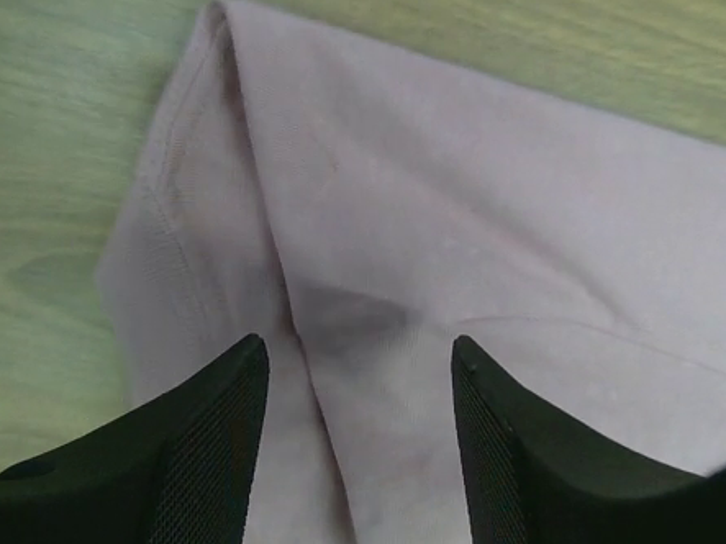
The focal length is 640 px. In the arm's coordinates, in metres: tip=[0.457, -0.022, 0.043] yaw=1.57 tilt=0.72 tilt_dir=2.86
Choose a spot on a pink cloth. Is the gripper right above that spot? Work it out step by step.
Pink cloth: pixel (358, 200)
Going straight down, the gripper lands at: (337, 323)
Offset right in the picture ≈ 0.006 m
Offset up in the picture ≈ 0.033 m
Picture right, in the arm's axes = (cos(yaw), sin(yaw)) = (cos(1.57), sin(1.57)) = (0.001, 1.000)
Picture up, in the arm's axes = (-sin(yaw), cos(yaw)) = (-1.000, 0.001)
Move = offset right · picture right + offset up · picture up = 0.006 · (0.001, 1.000) + 0.033 · (-1.000, 0.001) = (-0.033, 0.006) m
Target = tip + move = (0.457, -0.022) + (-0.033, 0.006) = (0.424, -0.016) m
Distance to move = √((-0.033)² + 0.006²) = 0.034 m
Lined up (within 0.02 m)? 0.034 ≥ 0.02, so no
